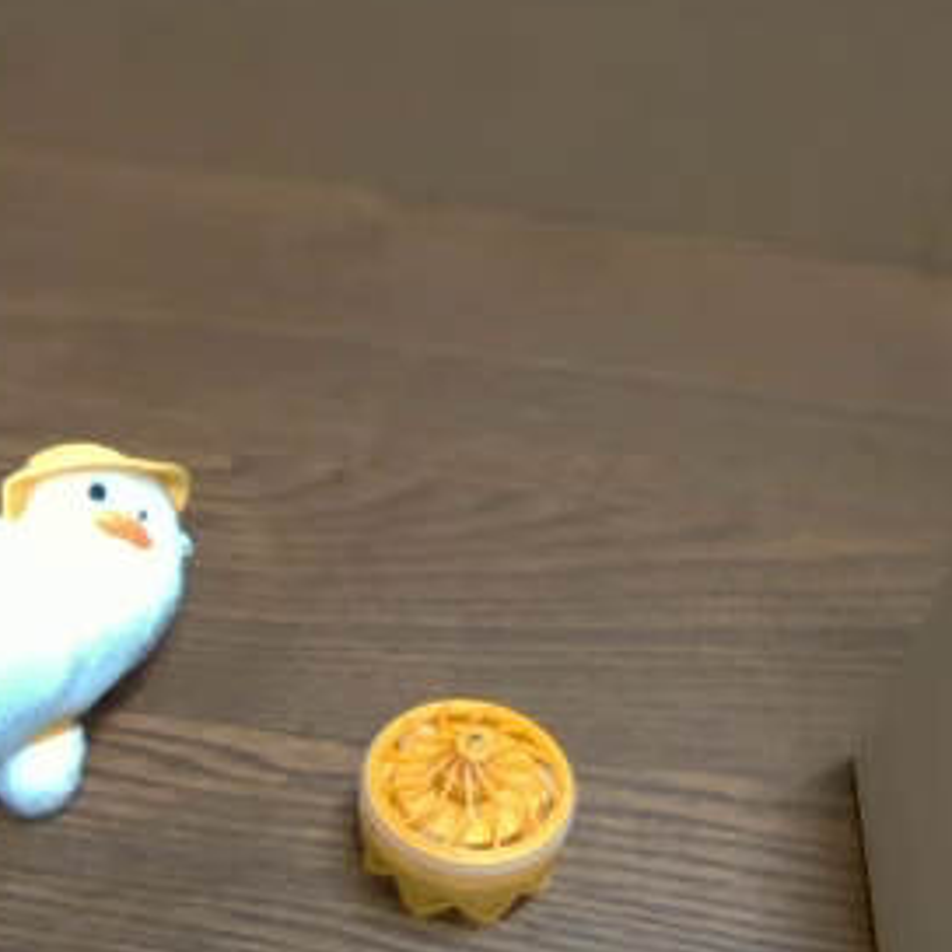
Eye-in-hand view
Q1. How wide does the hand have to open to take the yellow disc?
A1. about 49 mm

